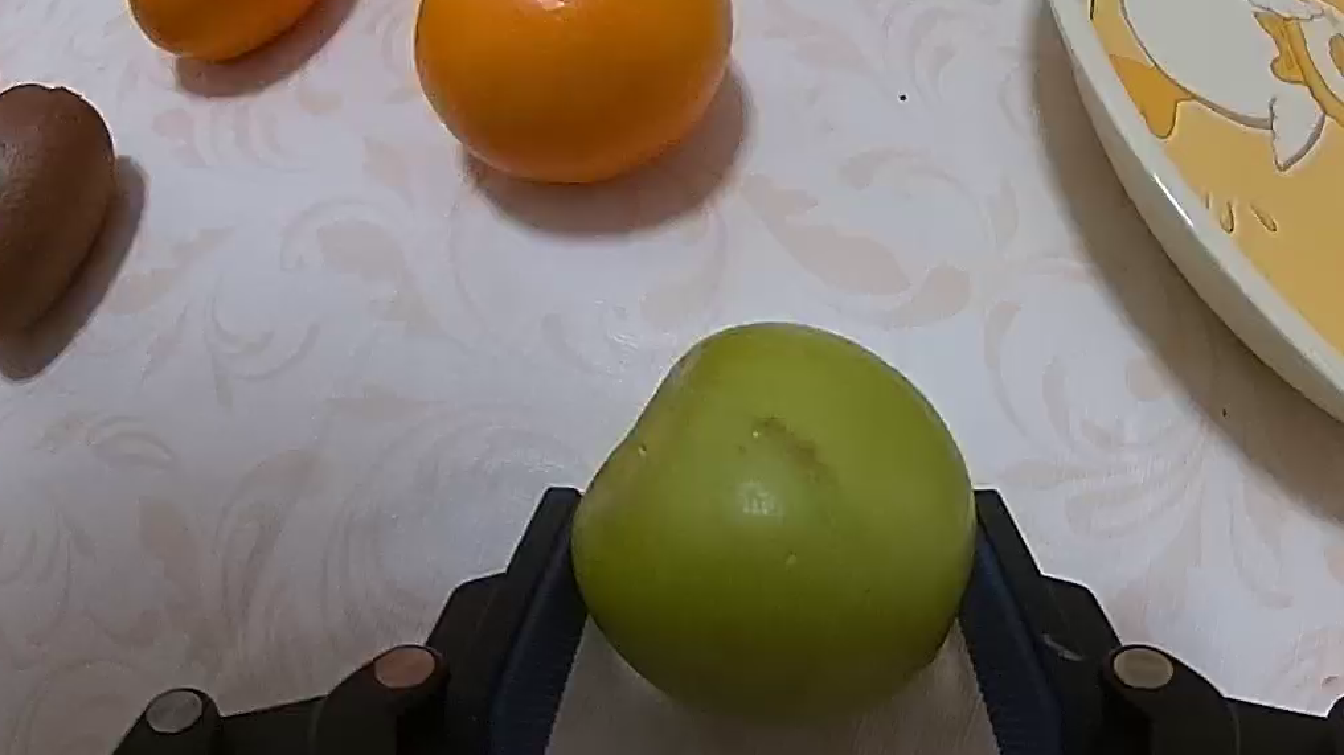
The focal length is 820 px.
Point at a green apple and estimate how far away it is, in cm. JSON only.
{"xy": [775, 534], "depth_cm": 8.3}
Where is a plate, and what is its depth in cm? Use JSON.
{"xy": [1334, 117], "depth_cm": 16.6}
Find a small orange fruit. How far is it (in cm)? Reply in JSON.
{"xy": [569, 39], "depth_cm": 11.9}
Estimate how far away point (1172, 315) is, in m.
0.147
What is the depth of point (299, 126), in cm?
16.1
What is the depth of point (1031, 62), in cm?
17.3
